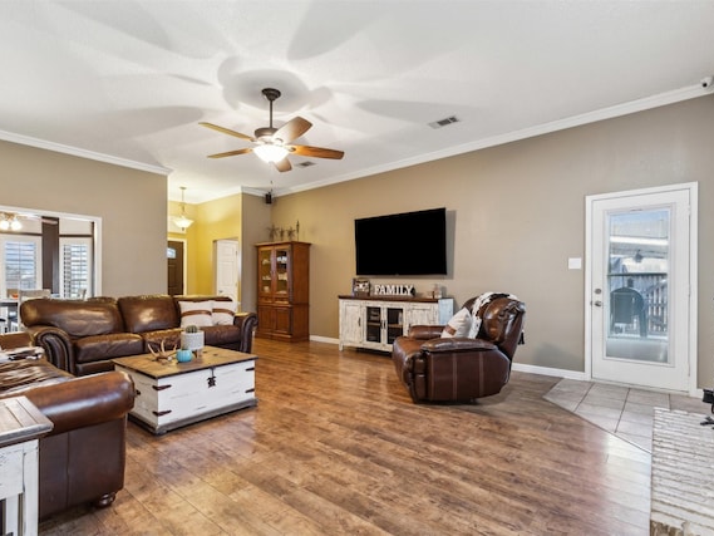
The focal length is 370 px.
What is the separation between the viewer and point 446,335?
3.76 metres

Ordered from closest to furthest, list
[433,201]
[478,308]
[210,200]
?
[478,308] < [433,201] < [210,200]

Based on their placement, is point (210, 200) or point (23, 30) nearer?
point (23, 30)

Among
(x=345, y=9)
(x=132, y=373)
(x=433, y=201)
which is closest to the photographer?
(x=345, y=9)

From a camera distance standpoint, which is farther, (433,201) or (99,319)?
(433,201)

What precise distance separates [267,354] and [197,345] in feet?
8.04

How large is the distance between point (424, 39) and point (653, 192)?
2849mm

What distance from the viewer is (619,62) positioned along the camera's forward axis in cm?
314

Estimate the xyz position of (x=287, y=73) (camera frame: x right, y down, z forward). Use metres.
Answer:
(-0.60, -1.67, 3.16)

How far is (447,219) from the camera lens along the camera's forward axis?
17.3 ft

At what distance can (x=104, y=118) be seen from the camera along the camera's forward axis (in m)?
3.99

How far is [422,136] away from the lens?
469 cm

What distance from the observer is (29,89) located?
3330mm

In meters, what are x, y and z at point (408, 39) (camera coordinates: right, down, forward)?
(0.37, -1.68, 2.75)

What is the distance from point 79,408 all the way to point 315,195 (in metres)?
5.63

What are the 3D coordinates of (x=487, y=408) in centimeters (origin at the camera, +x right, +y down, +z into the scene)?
(114, 123, 332)

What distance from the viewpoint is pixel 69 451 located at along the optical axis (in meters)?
1.66

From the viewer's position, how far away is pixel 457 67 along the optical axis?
10.3 feet

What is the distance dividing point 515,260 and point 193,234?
674 centimetres

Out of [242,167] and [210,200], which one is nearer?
[242,167]

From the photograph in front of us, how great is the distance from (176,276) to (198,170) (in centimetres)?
342

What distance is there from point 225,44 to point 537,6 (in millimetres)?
2174

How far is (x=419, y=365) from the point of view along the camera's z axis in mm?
3326
